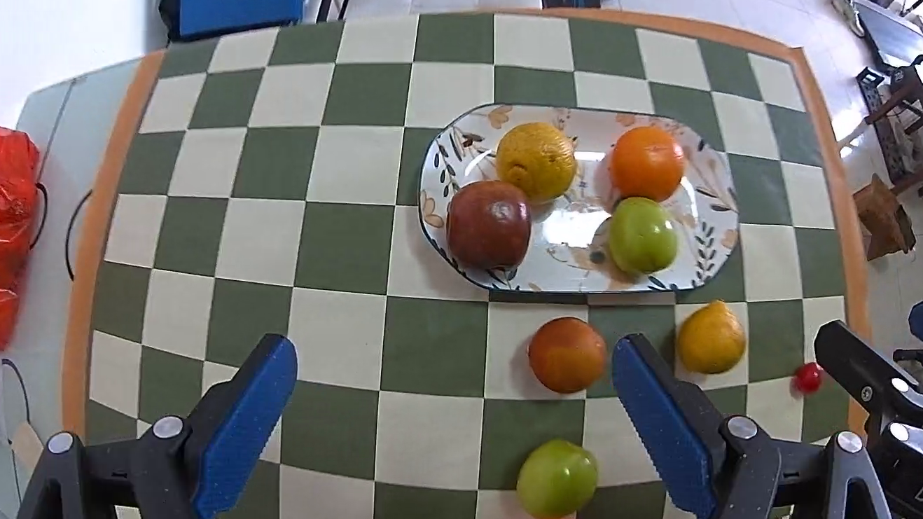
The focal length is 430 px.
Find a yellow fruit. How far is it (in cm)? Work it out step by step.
Location: (536, 160)
Endpoints: (504, 136), (570, 183)
Size in the image = sqrt((570 - 504)^2 + (183 - 136)^2) = 81 px
Actual size ≈ 6.0 cm
Depth = focal length * actual size / size in the image = 430 * 6.0 / 81 = 31.9 cm
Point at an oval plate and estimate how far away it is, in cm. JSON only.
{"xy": [567, 258], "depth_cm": 33.2}
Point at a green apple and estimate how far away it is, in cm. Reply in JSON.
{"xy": [555, 485], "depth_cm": 24.2}
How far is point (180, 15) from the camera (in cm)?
80.3
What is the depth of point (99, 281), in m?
0.340
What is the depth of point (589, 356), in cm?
26.8
